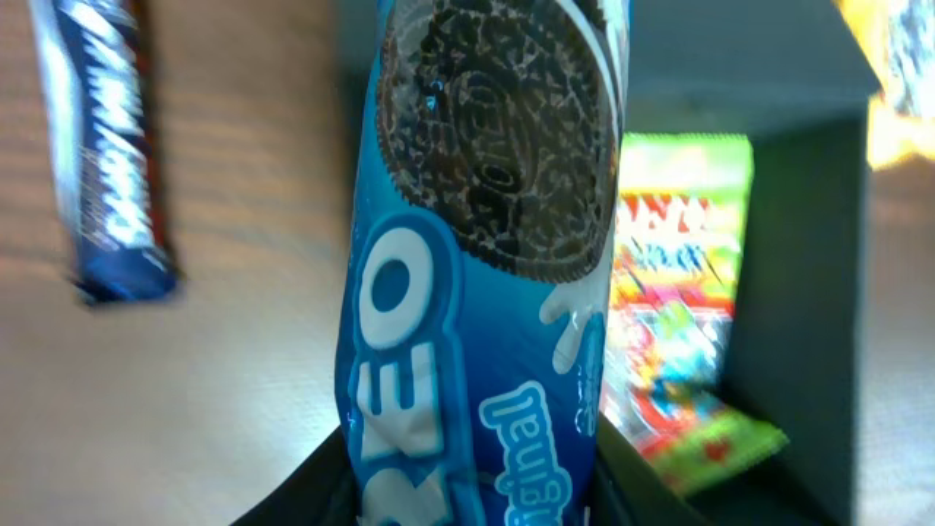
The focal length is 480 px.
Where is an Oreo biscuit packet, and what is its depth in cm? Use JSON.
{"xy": [469, 366], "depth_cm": 6.5}
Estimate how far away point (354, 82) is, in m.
0.214
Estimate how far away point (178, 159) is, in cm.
20.0
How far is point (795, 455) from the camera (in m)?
0.215
